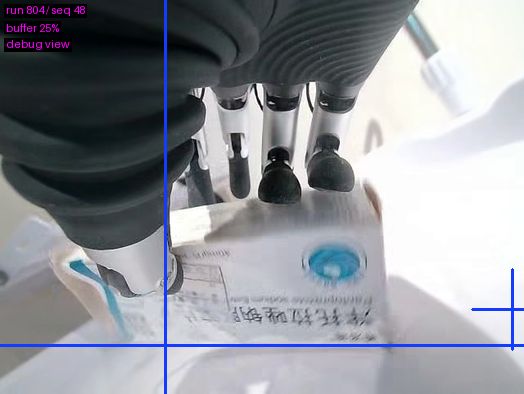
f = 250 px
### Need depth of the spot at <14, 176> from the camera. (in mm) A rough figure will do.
~47 millimeters.

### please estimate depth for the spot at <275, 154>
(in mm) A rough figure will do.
~134 millimeters.

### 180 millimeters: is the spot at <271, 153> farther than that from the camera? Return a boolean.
False

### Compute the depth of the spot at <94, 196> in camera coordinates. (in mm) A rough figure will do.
~50 millimeters.

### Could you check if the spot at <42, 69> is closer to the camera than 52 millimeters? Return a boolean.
True

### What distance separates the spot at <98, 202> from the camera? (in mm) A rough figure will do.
~50 millimeters.

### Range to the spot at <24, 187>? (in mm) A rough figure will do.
~47 millimeters.

